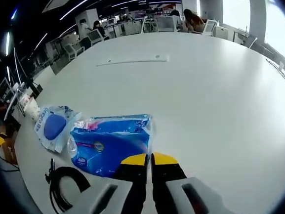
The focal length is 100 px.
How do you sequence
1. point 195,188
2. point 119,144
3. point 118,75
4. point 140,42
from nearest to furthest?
point 195,188
point 119,144
point 118,75
point 140,42

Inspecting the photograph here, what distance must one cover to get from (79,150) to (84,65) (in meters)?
0.474

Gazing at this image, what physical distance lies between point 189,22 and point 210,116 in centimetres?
233.1

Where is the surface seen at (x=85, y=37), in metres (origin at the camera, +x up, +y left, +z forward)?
(1.978, 1.644, 2.168)

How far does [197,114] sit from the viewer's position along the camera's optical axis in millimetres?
166

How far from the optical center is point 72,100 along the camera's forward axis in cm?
26.1

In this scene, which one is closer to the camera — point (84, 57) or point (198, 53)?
point (198, 53)

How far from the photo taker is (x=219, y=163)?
0.340ft

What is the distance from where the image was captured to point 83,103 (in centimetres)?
23.9

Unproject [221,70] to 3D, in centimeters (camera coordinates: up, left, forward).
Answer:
(11.2, -24.2, 24.0)

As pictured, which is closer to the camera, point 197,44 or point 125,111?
point 125,111

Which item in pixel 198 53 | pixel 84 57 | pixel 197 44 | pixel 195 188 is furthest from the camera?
pixel 84 57

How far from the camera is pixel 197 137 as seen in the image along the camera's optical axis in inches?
5.48

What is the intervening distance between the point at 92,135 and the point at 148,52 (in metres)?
0.373

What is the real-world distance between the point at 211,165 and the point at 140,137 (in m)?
0.110

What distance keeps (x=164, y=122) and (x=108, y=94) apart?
0.485 ft

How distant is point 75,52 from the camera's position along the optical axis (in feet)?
7.009

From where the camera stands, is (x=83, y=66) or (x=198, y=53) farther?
(x=83, y=66)

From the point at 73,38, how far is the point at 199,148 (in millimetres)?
5088

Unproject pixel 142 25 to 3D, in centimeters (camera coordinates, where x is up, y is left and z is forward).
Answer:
(140.6, 1.5, 141.8)

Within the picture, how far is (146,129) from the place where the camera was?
13.8 centimetres

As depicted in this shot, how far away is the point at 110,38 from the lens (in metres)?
2.452

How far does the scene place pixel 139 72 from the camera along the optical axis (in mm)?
285
